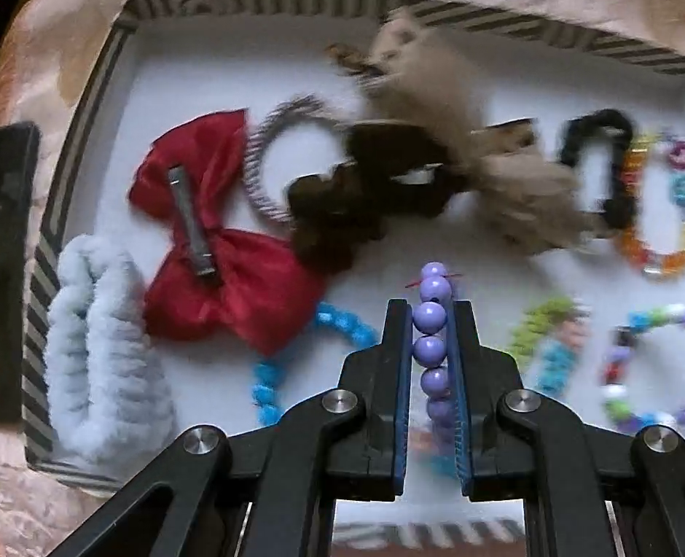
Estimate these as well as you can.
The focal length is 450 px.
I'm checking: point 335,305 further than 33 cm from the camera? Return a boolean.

false

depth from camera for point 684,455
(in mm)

Its depth is about 57 mm.

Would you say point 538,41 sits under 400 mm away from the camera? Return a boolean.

true

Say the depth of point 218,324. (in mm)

Close to 167 mm.

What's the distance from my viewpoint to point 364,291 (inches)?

Depth: 7.3 in.

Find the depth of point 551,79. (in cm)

Estimated at 19.6 cm.

